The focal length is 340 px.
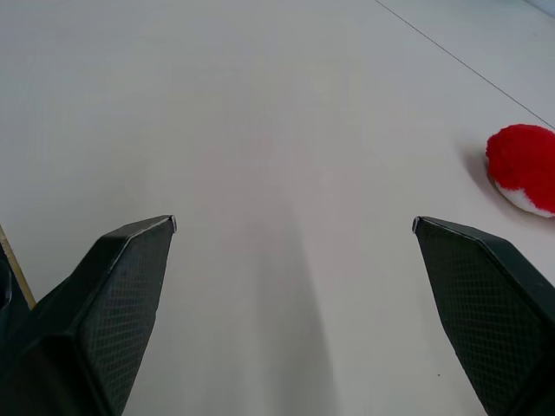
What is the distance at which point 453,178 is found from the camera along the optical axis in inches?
8.80

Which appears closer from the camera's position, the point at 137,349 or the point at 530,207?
the point at 137,349

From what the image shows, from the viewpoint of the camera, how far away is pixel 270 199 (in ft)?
0.588

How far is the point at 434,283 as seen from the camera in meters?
0.089

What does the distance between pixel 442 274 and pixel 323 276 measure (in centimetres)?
7.8

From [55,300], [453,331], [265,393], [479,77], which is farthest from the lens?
[479,77]

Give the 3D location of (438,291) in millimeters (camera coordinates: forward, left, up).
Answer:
(87, -42, -22)

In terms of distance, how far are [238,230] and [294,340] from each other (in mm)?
55

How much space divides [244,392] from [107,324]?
0.259 ft

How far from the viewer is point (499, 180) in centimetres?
21.2

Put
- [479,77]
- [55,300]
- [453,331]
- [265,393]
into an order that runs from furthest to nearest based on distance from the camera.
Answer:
[479,77]
[265,393]
[453,331]
[55,300]

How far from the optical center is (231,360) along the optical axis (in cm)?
12.7

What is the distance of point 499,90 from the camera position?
31.9cm

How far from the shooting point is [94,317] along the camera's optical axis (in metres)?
0.056

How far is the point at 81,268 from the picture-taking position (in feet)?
0.208

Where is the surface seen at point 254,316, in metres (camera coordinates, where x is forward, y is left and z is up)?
(0.140, 0.007, -0.046)

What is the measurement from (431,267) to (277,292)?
0.074 metres

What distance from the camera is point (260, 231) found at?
0.166 meters

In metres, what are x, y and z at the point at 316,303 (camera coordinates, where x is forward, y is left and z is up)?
(0.150, -0.019, -0.043)

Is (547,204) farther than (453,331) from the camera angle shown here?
Yes

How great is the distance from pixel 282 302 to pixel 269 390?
3.5 cm

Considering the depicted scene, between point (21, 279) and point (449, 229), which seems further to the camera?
point (21, 279)
